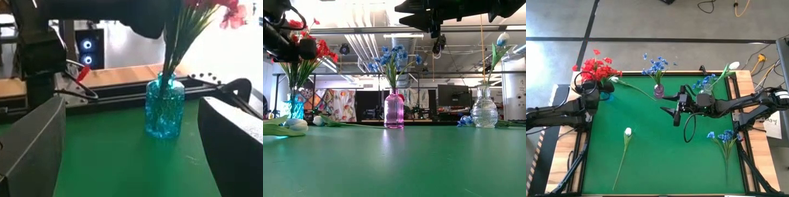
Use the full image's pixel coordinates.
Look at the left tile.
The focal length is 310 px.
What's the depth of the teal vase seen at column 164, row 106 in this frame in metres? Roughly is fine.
0.50 m.

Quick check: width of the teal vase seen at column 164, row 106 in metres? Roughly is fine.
0.06 m.

